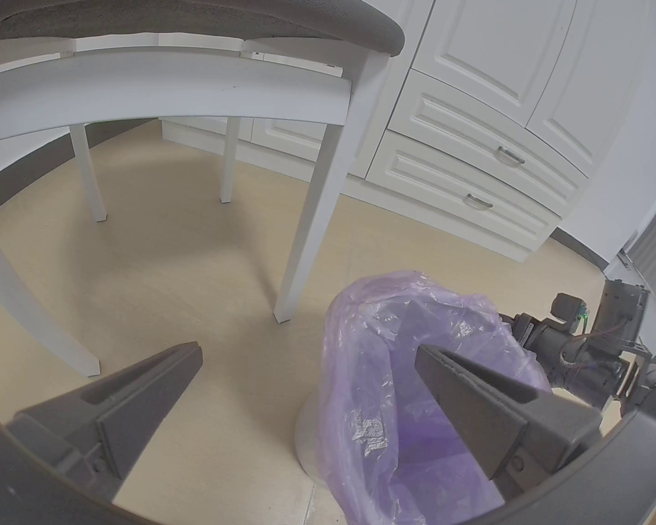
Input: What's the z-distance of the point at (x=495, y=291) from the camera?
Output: Maybe 27.3 inches.
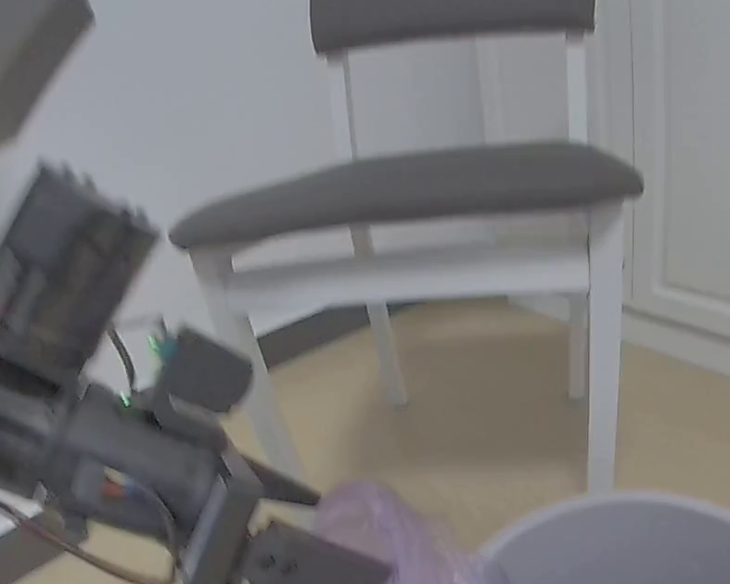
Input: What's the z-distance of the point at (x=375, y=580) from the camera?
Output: Maybe 7.9 inches.
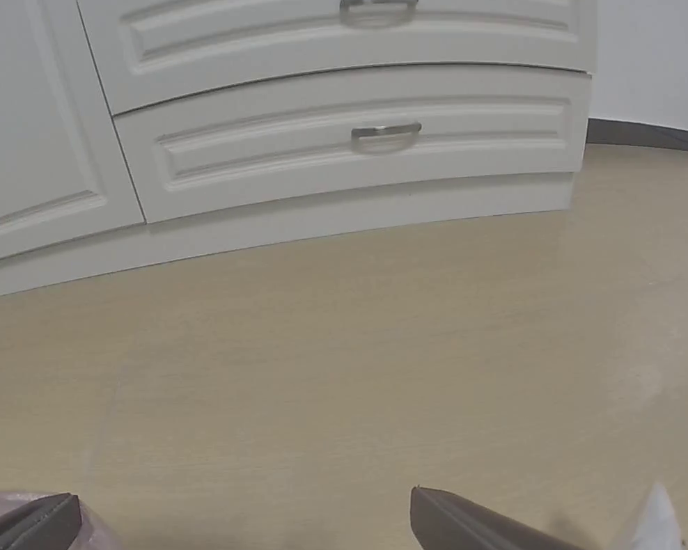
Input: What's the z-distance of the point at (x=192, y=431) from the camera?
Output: Maybe 11.6 inches.
